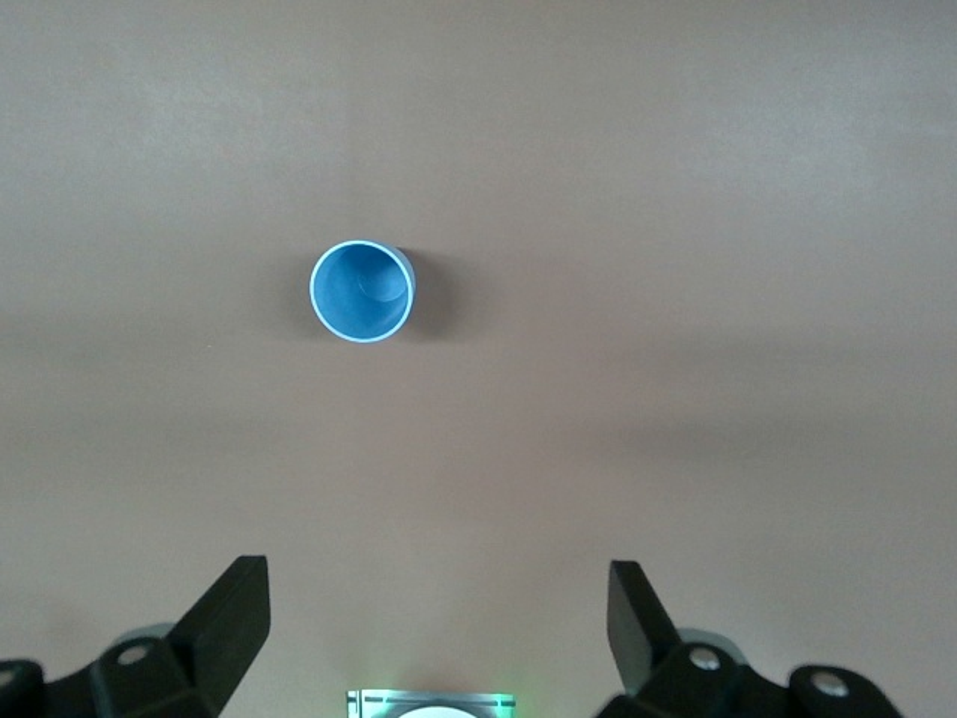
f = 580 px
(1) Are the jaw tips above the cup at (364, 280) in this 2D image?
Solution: no
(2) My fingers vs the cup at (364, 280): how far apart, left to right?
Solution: 96 millimetres left
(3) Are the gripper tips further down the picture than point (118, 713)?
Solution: no
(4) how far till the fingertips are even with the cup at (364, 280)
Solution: 393 millimetres
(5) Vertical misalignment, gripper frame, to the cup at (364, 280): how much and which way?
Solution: 91 millimetres up
